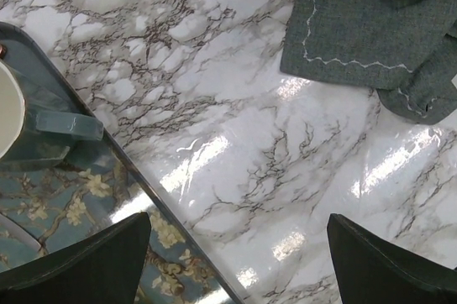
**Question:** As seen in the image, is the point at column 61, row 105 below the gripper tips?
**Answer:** No.

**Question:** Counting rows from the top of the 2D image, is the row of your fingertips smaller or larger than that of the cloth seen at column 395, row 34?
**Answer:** Larger.

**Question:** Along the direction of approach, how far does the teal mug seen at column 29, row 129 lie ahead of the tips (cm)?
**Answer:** 8.8

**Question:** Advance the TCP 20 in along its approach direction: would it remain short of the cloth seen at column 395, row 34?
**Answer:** No.

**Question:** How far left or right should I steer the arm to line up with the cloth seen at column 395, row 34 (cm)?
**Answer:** 14.6 right

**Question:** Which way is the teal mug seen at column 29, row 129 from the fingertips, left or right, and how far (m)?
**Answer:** 0.143 left

